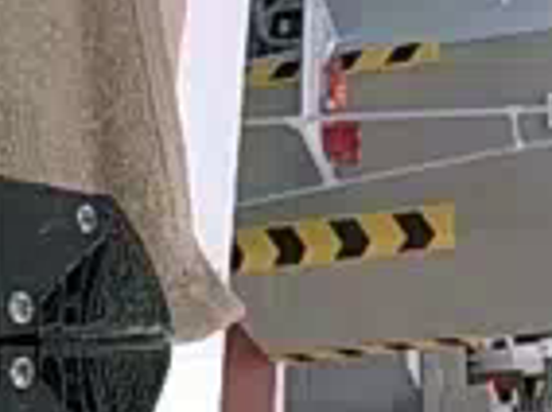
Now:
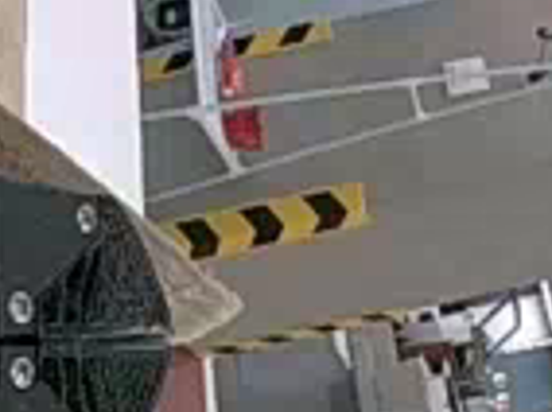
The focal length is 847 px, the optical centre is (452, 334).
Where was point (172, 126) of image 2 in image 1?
[273, 133]
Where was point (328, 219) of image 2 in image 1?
[415, 239]
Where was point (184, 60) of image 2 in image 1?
[291, 69]
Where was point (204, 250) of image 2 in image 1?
[289, 258]
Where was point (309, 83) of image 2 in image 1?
[410, 102]
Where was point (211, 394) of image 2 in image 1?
[281, 401]
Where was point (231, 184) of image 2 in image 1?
[323, 195]
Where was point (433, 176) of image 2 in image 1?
[524, 207]
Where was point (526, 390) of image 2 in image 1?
out of view
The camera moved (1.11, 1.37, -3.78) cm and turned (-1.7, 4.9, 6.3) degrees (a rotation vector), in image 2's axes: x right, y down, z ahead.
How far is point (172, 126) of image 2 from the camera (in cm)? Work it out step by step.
In image 1: (273, 133)
Lens distortion: small
Without the rotation = (273, 133) rotated by (1.7, -4.9, -6.3) degrees = (171, 127)
Shift in x = 171 − 172 = -1 px, too small to triangulate
Depth ≈ 253.5 cm
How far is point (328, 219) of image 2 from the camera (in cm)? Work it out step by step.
In image 1: (415, 239)
Lens distortion: small
Without the rotation = (415, 239) rotated by (1.7, -4.9, -6.3) degrees = (330, 221)
Shift in x = 330 − 328 = 2 px, too small to triangulate
Depth ≈ 243.4 cm
